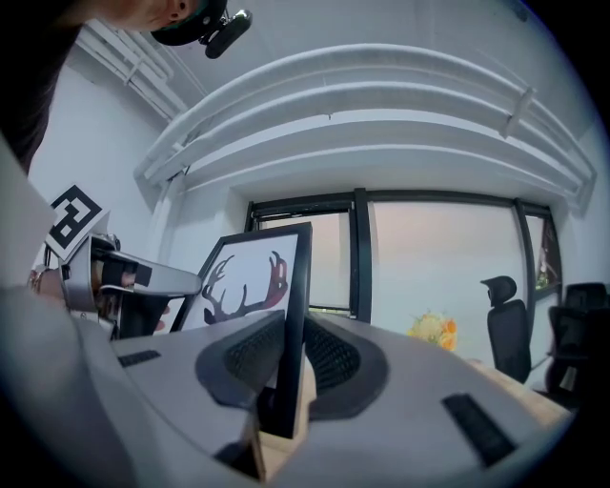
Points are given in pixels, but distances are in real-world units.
Measure how far the spot at pixel (388, 287) and the spot at pixel (168, 200) are from each other. Reply in plain English. I get 1856 mm.
i need the depth for the spot at pixel (375, 305)
Reply in plain English. Approximately 805 mm.
How big is the depth gap between the spot at pixel (192, 255) and the spot at pixel (388, 287)? Reply in plain English. About 130 mm.
Checking: how far is the spot at pixel (186, 176) from my camera right now? Reply in plain English. I'd say 1083 mm.
In this picture, how far from the camera is the spot at pixel (171, 246)? Reply in plain English. Roughly 1081 mm.
Distance from the spot at pixel (305, 218) to the spot at pixel (186, 176)? Reply in plain English. They're about 1202 mm apart.
